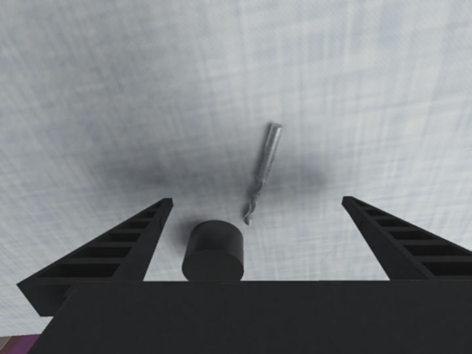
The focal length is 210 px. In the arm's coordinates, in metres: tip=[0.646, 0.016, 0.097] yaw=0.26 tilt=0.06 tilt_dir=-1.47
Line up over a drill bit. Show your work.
Drill bit: at (264, 169)
Spot straight below the gripper: (255, 190)
Gap right in the image ≈ 0.005 m
Gap up in the image ≈ 0.016 m
Image right, in the arm's axes = (cos(yaw), sin(yaw)) = (cos(0.26), sin(0.26)) = (0.966, 0.257)
Image up, in the arm's axes = (-sin(yaw), cos(yaw)) = (-0.257, 0.966)
Move = gap right * image right + gap up * image up = 0.005 * (0.966, 0.257) + 0.016 * (-0.257, 0.966) = (0.001, 0.017) m
Target = tip + move = (0.646, 0.016) + (0.001, 0.017) = (0.647, 0.033) m
Distance to move = sqrt(0.001^2 + 0.017^2) = 0.017 m
Lined up before moving (within 0.02 m)? 0.017 < 0.02, so yes
